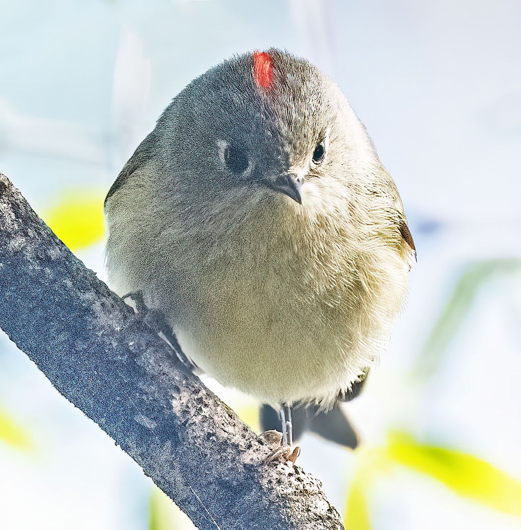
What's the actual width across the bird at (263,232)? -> Best guess: 5.2 centimetres.
